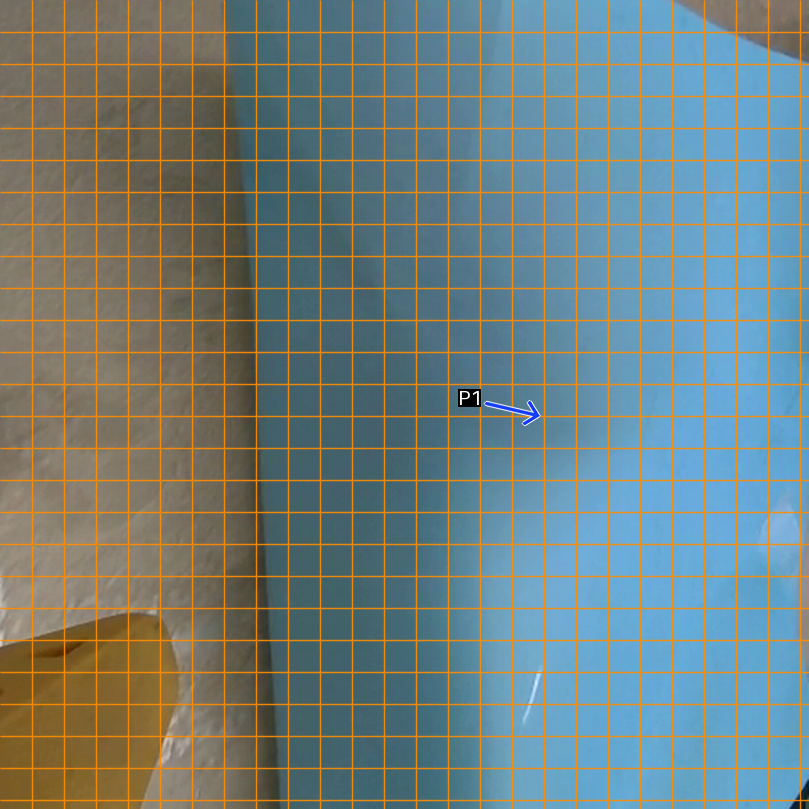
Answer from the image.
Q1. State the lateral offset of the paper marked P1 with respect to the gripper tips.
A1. right by 0.6 centimeters

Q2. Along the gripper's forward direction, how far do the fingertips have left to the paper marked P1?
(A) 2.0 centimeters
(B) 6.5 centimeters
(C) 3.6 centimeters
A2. C

